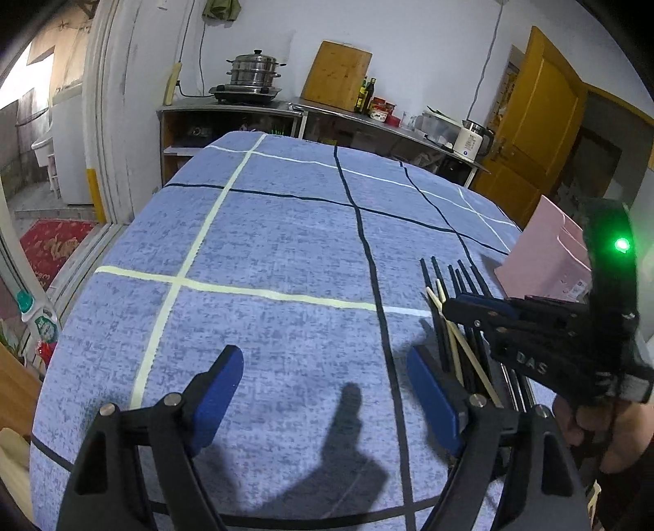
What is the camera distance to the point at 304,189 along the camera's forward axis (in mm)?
322

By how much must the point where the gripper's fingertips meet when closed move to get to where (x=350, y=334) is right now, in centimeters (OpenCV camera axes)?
(2.0, 0.5, 5.0)

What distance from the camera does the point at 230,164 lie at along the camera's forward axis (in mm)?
335

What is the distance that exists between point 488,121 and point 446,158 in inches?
23.13

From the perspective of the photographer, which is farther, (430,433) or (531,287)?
(531,287)

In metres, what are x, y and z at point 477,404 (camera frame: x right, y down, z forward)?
(0.049, 0.040, 0.062)

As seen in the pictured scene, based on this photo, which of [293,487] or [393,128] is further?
[393,128]

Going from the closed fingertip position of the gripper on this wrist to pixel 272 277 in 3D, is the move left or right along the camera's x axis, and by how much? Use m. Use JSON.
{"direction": "left", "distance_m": 0.041}

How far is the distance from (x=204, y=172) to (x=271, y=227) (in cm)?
16.2

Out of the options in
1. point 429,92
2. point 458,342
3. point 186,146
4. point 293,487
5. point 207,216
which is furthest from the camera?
point 429,92

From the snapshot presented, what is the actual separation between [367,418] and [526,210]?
217.3 cm

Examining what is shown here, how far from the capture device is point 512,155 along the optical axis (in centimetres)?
115.4

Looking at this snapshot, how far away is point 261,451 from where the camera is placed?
0.358 feet

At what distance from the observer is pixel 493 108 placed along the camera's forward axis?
3.985 feet

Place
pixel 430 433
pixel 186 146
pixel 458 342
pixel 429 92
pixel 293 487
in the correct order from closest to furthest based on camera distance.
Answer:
1. pixel 293 487
2. pixel 430 433
3. pixel 458 342
4. pixel 186 146
5. pixel 429 92

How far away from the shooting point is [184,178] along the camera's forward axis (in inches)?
11.06

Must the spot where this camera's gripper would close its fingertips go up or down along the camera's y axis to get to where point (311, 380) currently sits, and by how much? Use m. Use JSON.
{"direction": "down", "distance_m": 0.027}

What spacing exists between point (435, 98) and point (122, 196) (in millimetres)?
1934

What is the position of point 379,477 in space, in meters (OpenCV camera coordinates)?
(0.032, 0.114, 0.110)

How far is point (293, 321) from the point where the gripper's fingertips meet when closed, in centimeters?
5.0

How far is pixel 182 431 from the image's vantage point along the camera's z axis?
5.8cm

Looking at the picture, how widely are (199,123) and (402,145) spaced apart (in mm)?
1249

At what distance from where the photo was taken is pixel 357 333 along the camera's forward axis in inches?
7.16

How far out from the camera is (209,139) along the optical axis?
1.082 meters

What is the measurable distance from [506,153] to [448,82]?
620mm

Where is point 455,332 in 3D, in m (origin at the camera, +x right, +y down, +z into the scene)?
(0.117, 0.045, 0.197)

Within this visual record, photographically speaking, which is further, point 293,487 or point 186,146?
point 186,146
